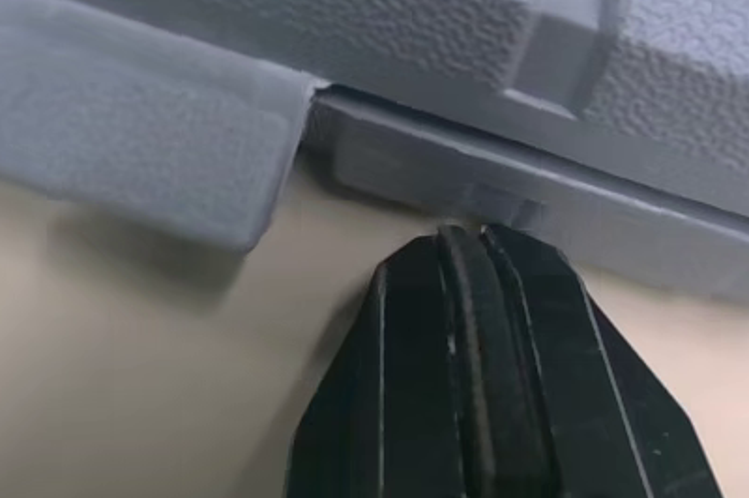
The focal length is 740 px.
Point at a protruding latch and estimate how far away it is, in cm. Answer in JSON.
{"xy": [113, 115], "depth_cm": 7.4}
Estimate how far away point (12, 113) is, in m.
0.072
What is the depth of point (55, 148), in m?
0.072
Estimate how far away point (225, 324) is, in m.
0.090
